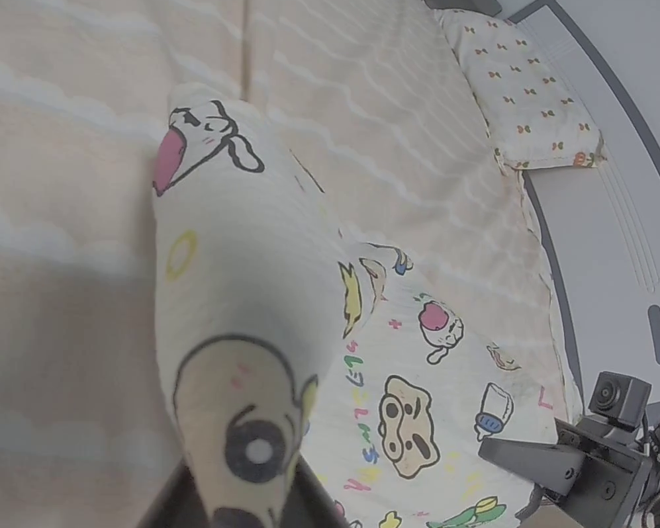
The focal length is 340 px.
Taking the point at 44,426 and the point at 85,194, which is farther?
the point at 85,194

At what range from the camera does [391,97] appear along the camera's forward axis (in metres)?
0.427

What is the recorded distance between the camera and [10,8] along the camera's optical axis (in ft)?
0.350

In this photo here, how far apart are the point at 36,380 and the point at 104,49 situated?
0.183 metres

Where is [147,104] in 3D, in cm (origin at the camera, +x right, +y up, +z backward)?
(-9.8, 9.0, -16.1)

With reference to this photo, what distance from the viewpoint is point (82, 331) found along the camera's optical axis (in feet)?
0.370

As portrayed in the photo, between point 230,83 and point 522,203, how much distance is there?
978 millimetres

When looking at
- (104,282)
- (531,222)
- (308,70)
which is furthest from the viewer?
(531,222)

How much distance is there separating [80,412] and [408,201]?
326 millimetres

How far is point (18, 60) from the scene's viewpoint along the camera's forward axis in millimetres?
109

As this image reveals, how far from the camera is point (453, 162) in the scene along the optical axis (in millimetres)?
528

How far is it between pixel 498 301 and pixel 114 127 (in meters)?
0.517

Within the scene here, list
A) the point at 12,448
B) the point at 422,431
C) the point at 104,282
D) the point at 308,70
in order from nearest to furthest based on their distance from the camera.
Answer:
1. the point at 12,448
2. the point at 104,282
3. the point at 422,431
4. the point at 308,70

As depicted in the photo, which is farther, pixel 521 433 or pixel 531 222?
pixel 531 222

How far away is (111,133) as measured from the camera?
0.465 ft

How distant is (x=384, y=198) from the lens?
316 mm

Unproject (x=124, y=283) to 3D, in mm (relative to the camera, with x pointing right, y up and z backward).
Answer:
(-88, -9, -130)

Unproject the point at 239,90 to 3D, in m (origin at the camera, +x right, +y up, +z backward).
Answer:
(-0.060, 0.122, -0.218)

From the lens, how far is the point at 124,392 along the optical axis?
0.118 meters

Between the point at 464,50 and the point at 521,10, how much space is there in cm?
53.9

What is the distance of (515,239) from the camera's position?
27.39 inches

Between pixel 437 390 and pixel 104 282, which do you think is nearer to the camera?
pixel 104 282

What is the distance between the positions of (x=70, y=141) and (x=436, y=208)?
0.374m
